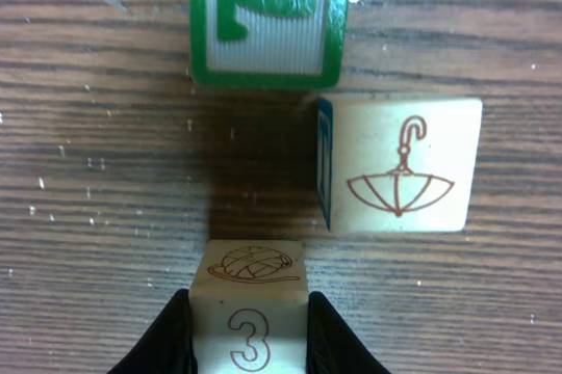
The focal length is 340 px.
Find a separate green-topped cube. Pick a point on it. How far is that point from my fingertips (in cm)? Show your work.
Where the fingertips would meet: pixel (260, 309), depth ≈ 9.5 cm
Separate green-topped cube: pixel (267, 42), depth ≈ 6.5 cm
Ahead = object depth − fingertip depth = 6.5 − 9.5 = -3.0 cm
Right of the fingertips ≈ 0.1 cm
Down from the fingertips ≈ -6.3 cm
Distance = √(ahead² + right² + down²) = √((-3.0)² + 0.1² + (-6.3)²) = 7.0 cm
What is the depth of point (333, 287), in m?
0.115
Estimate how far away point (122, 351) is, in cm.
12.7
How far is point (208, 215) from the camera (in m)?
0.109
